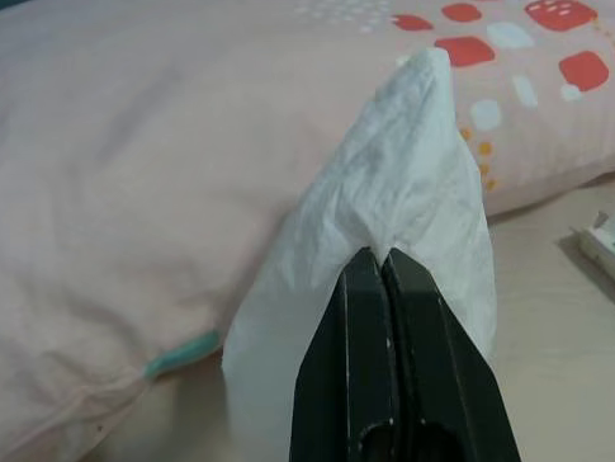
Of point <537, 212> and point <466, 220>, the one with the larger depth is point <537, 212>.
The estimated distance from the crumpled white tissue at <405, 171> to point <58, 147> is 6 in.
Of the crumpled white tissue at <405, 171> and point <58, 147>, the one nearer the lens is the crumpled white tissue at <405, 171>.
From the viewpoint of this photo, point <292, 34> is 11 in away.
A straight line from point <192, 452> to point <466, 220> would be 7 in long.
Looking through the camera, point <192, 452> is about 10 in away.
